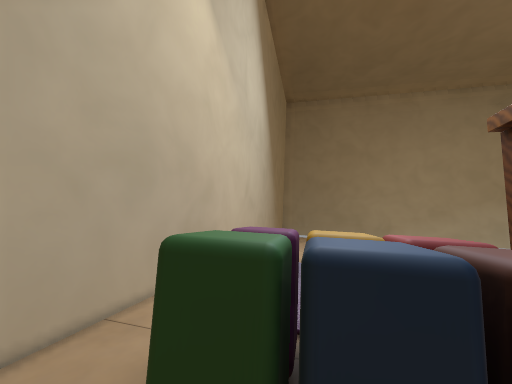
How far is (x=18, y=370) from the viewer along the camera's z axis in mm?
434

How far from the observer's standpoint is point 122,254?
2.345 ft

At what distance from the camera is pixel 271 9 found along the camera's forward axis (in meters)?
2.799

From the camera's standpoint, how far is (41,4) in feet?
1.612

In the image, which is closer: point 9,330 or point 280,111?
point 9,330

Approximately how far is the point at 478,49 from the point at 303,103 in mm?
2825

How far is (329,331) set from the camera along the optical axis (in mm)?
209

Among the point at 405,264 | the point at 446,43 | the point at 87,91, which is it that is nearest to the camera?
the point at 405,264

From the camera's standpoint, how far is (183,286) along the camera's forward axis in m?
0.251

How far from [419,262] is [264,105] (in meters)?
2.820

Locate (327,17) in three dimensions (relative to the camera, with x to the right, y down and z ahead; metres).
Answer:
(0.947, -2.311, 2.873)

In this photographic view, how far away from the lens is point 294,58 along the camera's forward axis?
363.3 centimetres

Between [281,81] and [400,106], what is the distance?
250.1cm

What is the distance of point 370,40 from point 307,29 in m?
0.973

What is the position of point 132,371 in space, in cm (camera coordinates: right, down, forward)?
(-25.4, 37.0, 44.6)

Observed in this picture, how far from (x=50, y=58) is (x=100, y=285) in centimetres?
60.5

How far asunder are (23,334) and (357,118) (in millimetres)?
5265

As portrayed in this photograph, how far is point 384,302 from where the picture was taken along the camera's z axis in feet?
0.658

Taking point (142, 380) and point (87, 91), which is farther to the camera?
point (87, 91)

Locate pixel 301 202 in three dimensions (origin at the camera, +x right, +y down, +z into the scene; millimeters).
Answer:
(981, 226, 4676)

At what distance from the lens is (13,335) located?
45.5 cm

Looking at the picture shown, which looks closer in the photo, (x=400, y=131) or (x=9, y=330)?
(x=9, y=330)

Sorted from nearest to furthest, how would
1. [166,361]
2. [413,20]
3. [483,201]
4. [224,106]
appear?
[166,361]
[224,106]
[413,20]
[483,201]
